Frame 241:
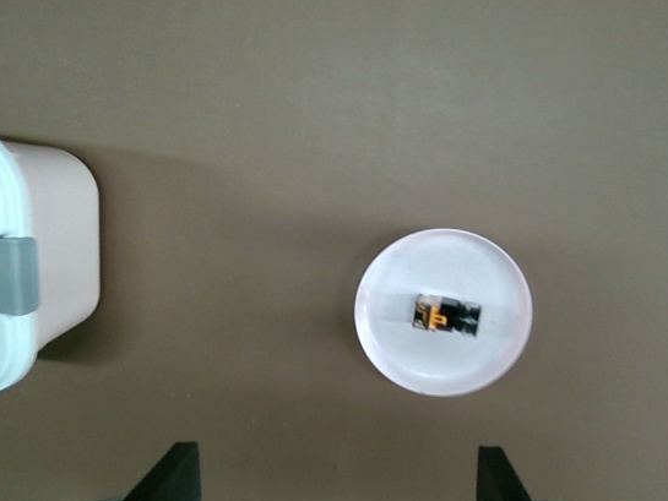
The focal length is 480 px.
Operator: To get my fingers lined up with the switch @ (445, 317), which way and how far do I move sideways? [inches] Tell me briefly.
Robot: The side-to-side move that centers the gripper on the switch @ (445, 317) is 3.4 in right.
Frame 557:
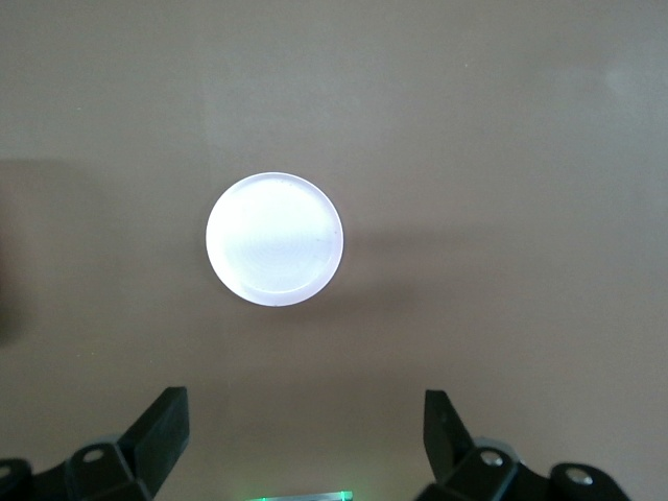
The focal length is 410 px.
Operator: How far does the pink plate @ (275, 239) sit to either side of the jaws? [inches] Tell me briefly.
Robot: Measured sideways from the fingers, the position of the pink plate @ (275, 239) is 2.8 in left.
